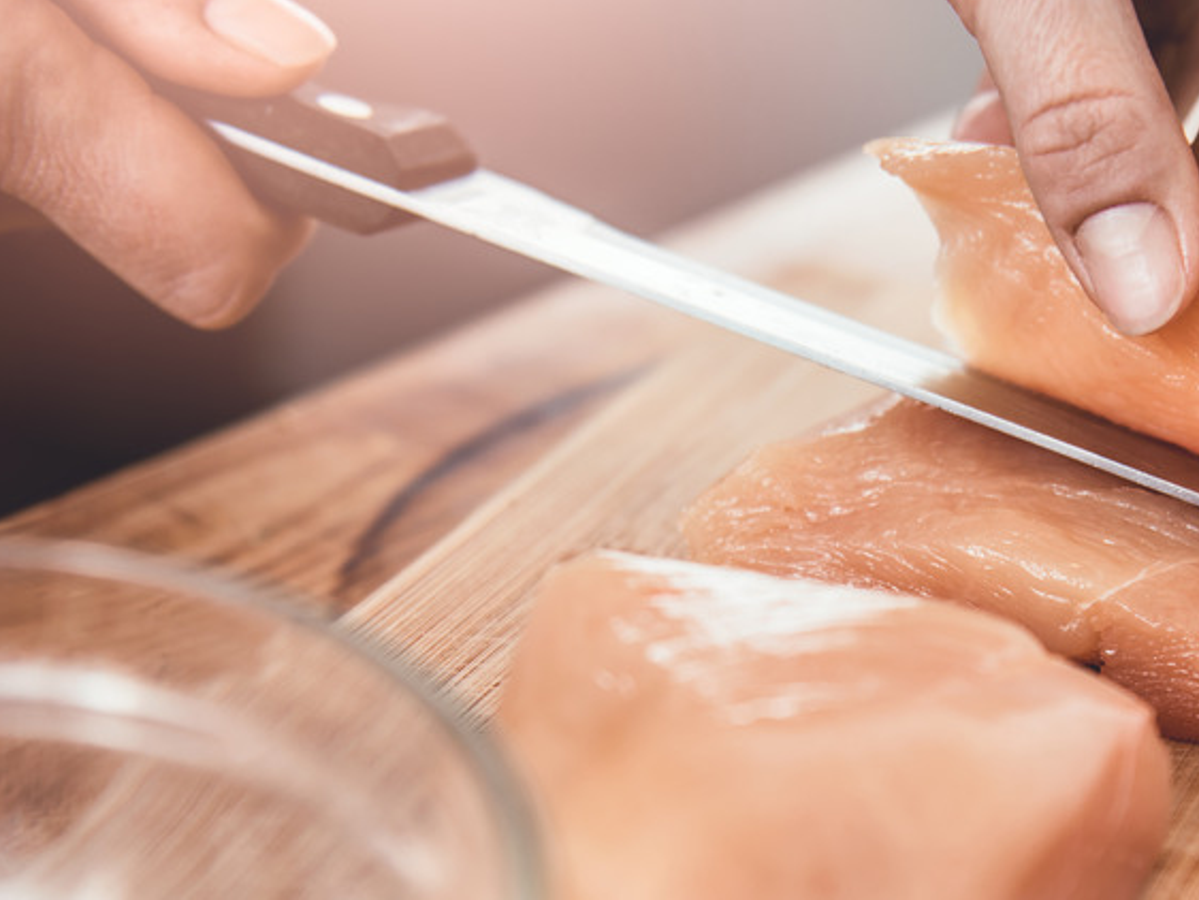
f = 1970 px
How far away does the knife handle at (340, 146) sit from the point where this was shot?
about 24 cm
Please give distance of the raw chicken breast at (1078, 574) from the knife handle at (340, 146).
about 10 cm
